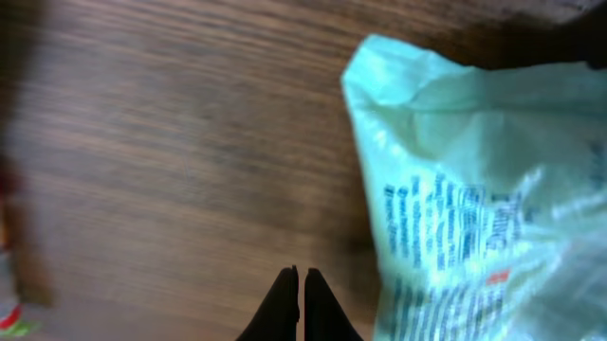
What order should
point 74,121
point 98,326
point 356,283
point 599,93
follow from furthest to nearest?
point 98,326 > point 356,283 > point 74,121 > point 599,93

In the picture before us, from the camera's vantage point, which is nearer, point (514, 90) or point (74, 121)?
point (514, 90)

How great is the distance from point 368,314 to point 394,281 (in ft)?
0.146

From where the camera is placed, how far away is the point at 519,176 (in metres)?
0.067

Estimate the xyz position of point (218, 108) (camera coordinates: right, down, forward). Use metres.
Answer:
(-0.020, -0.015, 0.076)

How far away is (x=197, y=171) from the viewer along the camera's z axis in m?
0.089

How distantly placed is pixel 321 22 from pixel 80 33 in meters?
0.055

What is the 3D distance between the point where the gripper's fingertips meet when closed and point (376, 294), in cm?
3.6

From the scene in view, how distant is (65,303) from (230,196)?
4.99 inches

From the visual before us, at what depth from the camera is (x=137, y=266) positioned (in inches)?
4.84

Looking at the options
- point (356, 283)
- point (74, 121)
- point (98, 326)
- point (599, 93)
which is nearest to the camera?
point (599, 93)

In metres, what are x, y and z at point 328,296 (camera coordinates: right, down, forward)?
(0.007, 0.030, 0.072)

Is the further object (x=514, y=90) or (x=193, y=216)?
(x=193, y=216)

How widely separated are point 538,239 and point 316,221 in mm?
57

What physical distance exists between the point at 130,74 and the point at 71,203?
60 millimetres

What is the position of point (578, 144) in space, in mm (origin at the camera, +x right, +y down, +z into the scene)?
(59, -5, 64)

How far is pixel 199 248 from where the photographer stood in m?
0.111

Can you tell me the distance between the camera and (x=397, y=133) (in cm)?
6.8

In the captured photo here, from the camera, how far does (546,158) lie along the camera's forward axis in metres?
0.065

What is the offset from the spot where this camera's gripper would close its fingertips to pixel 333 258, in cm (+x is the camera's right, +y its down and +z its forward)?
(1.1, -0.5, 1.0)

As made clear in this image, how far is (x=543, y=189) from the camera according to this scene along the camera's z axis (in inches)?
2.66

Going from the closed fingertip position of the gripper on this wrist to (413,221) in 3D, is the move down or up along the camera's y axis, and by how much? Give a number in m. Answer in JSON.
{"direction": "up", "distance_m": 0.022}

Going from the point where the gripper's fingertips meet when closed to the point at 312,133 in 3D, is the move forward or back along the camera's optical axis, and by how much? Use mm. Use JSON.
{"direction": "back", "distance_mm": 18}

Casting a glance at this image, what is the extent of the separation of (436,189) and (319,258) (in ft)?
0.165

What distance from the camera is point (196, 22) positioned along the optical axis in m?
0.065

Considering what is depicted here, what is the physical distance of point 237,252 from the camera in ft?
0.358
